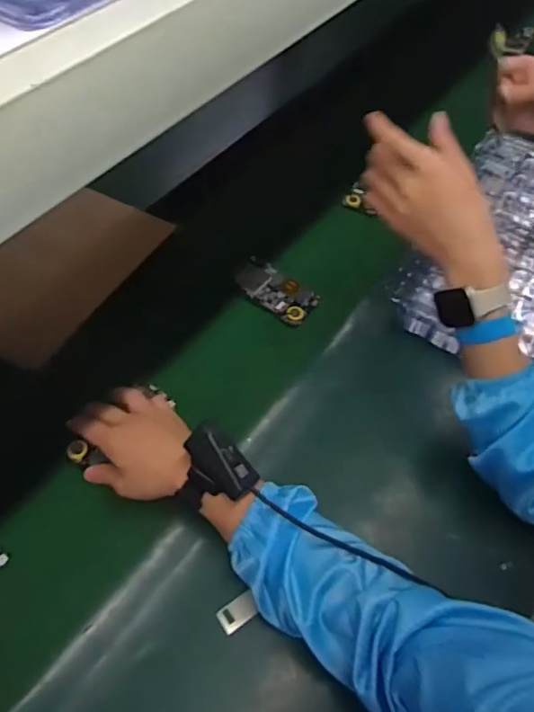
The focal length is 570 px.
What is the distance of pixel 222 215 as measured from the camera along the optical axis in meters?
0.935

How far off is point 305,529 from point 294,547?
0.017 metres

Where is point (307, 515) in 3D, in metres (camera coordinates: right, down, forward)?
(0.037, 0.144, 0.515)

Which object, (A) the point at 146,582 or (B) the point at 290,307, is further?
(B) the point at 290,307

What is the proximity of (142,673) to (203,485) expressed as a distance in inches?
7.13

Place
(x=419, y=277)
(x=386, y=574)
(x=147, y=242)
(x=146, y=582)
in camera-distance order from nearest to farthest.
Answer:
(x=386, y=574), (x=146, y=582), (x=419, y=277), (x=147, y=242)

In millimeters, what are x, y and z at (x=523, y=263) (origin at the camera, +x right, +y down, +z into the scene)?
(338, -121, 750)

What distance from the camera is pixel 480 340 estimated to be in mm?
526

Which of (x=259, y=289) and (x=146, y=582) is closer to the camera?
(x=146, y=582)

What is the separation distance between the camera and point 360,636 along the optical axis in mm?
448

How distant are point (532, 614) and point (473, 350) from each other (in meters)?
0.259

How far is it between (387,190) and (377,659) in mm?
403

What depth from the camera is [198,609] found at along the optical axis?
1.756 ft

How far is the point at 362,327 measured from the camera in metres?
0.719

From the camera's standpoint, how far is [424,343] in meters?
0.736

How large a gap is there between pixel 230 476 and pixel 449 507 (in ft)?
0.880

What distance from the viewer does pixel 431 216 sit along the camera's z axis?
519 mm

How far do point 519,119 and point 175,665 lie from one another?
2.397 feet

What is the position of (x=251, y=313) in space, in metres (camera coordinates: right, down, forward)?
(-0.021, -0.056, 0.743)

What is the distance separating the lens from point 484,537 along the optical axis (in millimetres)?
595

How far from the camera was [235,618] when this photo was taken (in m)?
0.533

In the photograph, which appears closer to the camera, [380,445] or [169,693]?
[169,693]

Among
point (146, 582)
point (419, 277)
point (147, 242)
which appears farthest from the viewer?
point (147, 242)
